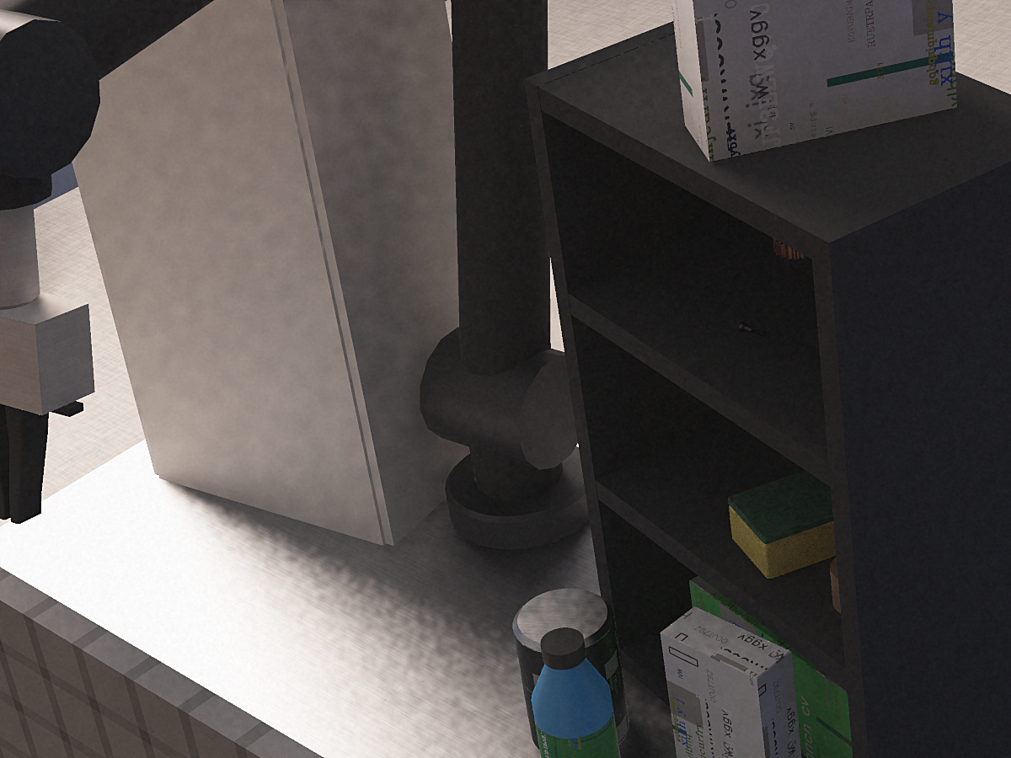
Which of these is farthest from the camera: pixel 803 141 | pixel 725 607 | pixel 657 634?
pixel 657 634

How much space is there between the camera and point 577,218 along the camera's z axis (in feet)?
5.253

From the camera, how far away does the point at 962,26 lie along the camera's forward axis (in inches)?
191.02

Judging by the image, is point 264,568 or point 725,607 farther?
point 264,568

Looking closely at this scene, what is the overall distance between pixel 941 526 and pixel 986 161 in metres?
0.238

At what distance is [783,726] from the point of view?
1548mm

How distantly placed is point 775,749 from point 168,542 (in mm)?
685

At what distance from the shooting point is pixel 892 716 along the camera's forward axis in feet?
4.915

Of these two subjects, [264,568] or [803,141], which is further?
[264,568]

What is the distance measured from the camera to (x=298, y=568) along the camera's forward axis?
77.53 inches

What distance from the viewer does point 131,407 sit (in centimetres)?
400.1

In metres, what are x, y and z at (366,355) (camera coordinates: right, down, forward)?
(-0.113, -0.019, 1.892)

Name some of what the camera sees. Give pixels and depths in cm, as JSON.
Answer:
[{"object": "sponge", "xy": [784, 524], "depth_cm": 156.3}]

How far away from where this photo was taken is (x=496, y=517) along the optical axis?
193.2 cm

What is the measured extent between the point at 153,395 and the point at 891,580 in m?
0.835

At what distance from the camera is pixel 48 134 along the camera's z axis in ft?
4.658

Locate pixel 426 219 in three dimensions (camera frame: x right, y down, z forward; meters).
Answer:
(-0.065, -0.132, 1.923)

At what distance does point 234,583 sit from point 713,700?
552mm
